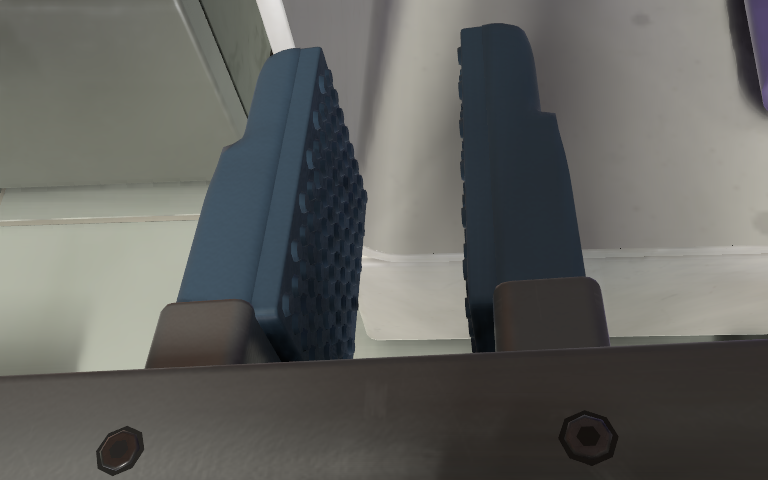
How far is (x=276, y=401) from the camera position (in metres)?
0.07

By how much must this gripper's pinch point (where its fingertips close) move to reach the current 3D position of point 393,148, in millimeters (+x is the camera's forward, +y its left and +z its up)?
(257, -1, 28)

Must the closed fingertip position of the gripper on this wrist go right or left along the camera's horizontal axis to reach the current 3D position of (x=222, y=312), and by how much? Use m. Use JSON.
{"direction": "left", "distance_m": 0.023}

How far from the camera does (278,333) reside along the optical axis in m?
0.09

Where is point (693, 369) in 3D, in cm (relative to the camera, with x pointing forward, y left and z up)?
(6.3, -2.7, -1.1)

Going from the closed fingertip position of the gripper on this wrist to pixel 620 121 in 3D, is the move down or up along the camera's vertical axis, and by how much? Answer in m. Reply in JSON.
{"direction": "up", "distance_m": 0.042}

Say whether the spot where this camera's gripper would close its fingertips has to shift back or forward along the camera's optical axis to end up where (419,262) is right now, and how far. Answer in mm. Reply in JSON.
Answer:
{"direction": "forward", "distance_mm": 238}

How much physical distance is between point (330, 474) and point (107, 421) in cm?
2.4

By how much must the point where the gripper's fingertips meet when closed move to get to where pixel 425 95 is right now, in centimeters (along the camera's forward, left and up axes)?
(27.4, -1.9, 6.0)

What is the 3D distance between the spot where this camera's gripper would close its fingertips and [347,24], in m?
0.22

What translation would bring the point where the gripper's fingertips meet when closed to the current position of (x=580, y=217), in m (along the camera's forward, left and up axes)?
(0.231, -0.094, -0.010)

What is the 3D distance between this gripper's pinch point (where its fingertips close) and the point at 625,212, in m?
0.26

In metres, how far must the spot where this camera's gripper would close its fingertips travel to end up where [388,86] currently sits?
0.28

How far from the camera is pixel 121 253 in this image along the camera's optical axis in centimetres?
53.6

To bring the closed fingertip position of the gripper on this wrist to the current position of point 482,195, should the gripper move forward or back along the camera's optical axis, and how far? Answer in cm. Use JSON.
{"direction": "back", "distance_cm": 3.9}

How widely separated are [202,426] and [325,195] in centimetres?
4.8

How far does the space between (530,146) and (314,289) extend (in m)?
0.04

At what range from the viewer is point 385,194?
373 mm

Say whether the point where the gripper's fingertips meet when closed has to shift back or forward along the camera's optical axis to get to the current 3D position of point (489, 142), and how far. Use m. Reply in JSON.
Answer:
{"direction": "back", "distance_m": 0.035}

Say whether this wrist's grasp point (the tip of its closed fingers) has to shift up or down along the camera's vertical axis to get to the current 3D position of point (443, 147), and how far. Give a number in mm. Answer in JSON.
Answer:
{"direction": "up", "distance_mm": 29}
